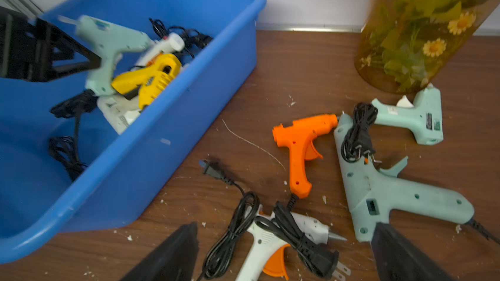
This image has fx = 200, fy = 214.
**How far to the left or right of where the gripper is pointing is the orange glue gun at pixel x=301, y=145? No need to be exact. Reply in plain English.**
Around 0.03 metres to the right.

**For alignment with the white glue gun at pixel x=261, y=245, how should the TCP move sideways and vertically in the tool frame? No need to be exact. Reply in plain English.**
Shift it 0.03 metres to the left and 0.14 metres down.

**quick check: the large mint gun at pixel x=384, y=190 left or right of the tool tip
Reply in plain English.**
From what I can see, right.

**Along the gripper's pointing direction, would the large mint gun at pixel x=384, y=190 lie beyond a 0.2 metres advance?**
nope

**I'd like the distance from the camera to the orange glue gun at pixel x=301, y=145. No need to be exact. Reply in plain English.**
Close to 0.30 metres.

